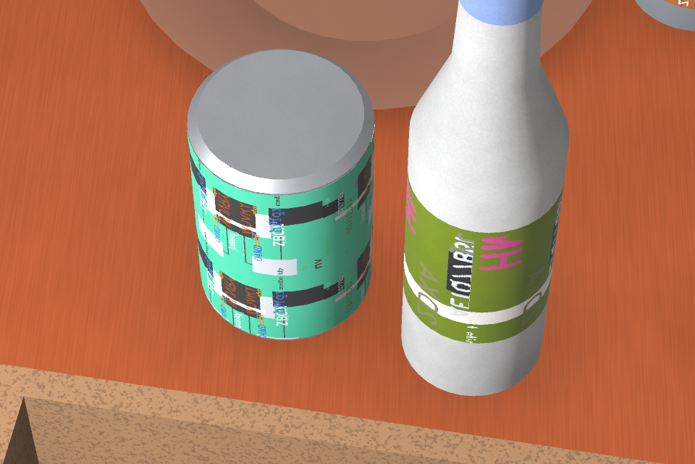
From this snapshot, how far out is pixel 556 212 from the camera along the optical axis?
0.825 meters

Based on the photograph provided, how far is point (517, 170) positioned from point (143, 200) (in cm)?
23.3

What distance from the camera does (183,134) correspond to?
982mm

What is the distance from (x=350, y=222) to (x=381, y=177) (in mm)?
107

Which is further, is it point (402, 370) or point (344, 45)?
point (344, 45)

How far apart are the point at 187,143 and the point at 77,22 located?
0.092m

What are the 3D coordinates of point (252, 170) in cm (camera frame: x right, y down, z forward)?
(-3.7, -2.4, 83.1)

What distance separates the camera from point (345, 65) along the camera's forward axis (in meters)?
0.993

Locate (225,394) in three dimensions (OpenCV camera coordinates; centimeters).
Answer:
(-5.1, 6.8, 90.0)

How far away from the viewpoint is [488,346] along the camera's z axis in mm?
870

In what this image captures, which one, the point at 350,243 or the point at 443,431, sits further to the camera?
the point at 350,243

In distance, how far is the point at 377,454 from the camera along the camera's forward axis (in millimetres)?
748

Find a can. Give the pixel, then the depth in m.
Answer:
[283,191], 0.829 m

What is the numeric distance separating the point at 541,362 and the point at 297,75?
0.163m

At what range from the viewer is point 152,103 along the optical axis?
0.993 meters

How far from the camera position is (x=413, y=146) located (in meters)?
0.801

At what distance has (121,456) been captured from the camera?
0.781 metres

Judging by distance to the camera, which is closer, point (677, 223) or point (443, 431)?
point (443, 431)
